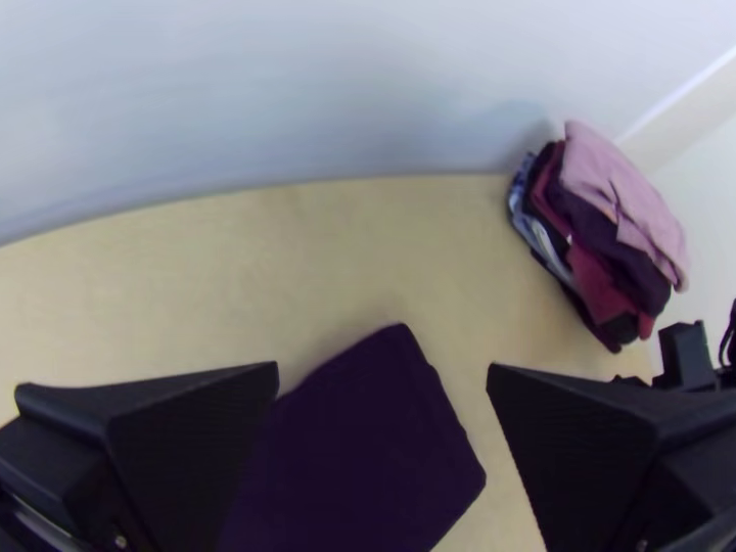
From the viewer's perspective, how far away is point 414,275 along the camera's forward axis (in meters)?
0.38

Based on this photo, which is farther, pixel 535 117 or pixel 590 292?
pixel 535 117

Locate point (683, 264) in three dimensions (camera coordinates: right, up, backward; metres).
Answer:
(0.448, 0.020, -0.353)

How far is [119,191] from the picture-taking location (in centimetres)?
31.4

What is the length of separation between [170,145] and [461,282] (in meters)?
0.36

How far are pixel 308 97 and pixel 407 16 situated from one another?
0.13 metres

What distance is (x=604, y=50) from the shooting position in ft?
1.19

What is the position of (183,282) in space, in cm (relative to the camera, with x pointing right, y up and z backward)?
(-16.4, -0.5, -28.4)

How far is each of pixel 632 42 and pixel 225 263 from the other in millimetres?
651

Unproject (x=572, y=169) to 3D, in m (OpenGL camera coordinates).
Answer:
(0.246, 0.131, -0.360)

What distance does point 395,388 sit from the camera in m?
0.32

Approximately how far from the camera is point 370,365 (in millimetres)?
317

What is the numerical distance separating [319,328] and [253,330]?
6.1 cm

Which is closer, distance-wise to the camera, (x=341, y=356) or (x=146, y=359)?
(x=146, y=359)

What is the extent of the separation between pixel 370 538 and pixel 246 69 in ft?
1.41

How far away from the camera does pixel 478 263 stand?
426 millimetres

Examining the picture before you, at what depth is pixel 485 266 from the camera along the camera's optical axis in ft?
1.41

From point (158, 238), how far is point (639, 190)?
581 mm

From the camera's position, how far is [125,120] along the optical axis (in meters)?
0.24

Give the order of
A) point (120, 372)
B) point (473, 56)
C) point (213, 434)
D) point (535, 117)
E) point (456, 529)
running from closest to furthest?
point (213, 434)
point (120, 372)
point (456, 529)
point (473, 56)
point (535, 117)

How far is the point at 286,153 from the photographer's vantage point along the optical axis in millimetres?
395

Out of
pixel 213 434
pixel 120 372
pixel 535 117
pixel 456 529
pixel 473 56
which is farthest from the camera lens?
pixel 535 117

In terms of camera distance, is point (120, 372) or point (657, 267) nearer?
point (120, 372)
